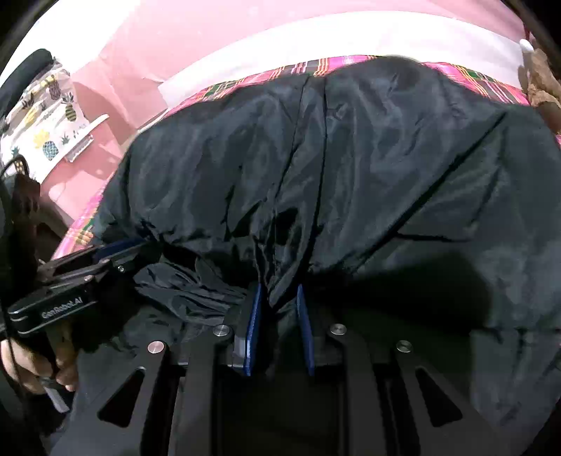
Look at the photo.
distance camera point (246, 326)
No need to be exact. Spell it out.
eight centimetres

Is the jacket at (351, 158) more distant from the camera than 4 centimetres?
yes

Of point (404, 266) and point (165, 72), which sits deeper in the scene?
point (165, 72)

